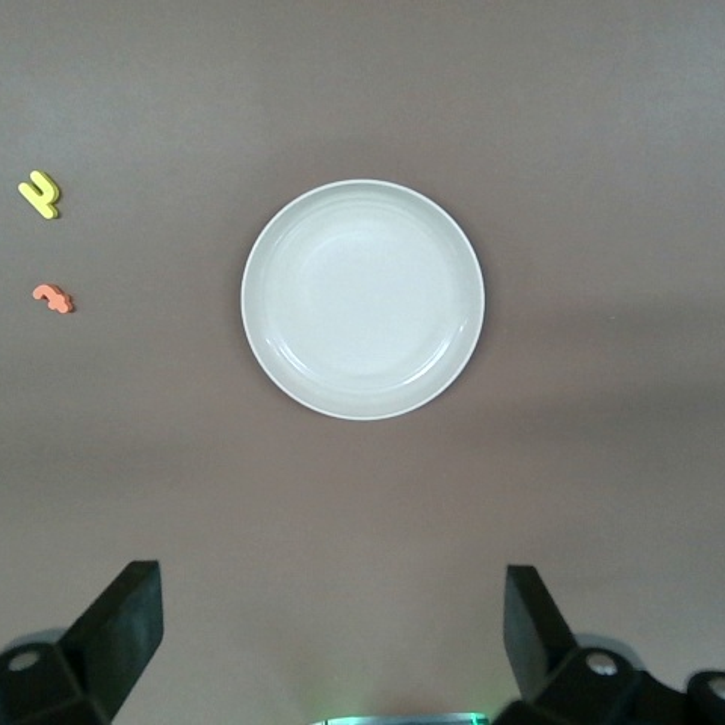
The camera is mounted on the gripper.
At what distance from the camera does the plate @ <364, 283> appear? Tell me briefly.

The depth is 0.492 m.

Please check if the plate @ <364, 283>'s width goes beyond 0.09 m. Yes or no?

Yes

